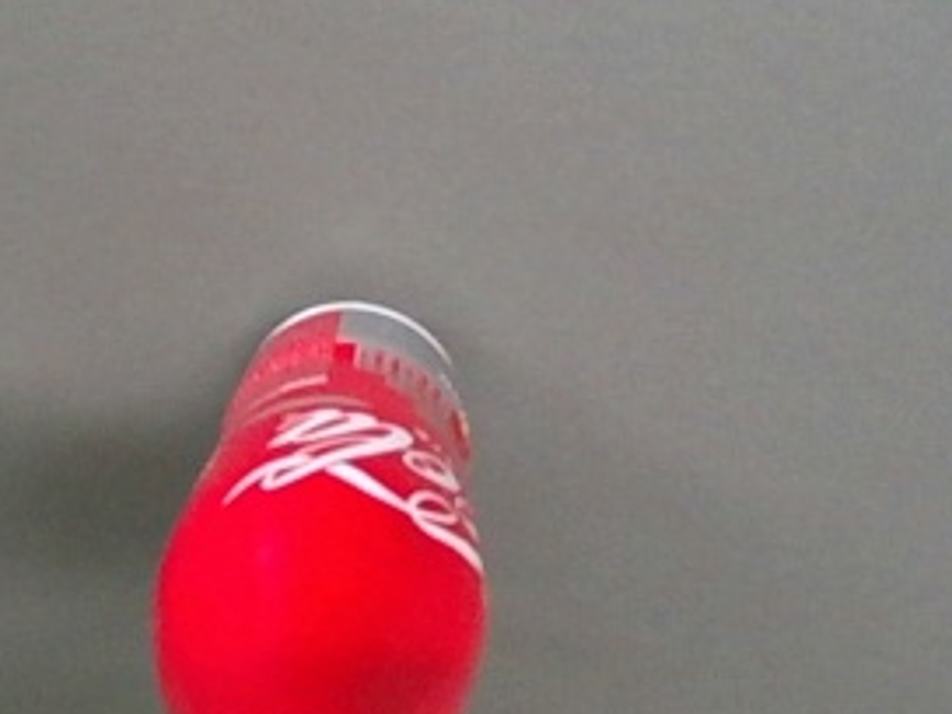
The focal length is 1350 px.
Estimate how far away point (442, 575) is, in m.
0.182
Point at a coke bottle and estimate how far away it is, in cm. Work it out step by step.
Location: (323, 572)
Edges: (158, 677), (466, 684)
Span in the image = sqrt((466 - 158)**2 + (684 - 677)**2) = 308 px
Real span ~ 4.0 cm
Depth = focal length * real span / span in the image = 1350 * 4.0 / 308 = 17.5 cm
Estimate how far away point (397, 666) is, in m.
0.167
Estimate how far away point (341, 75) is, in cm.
31.6
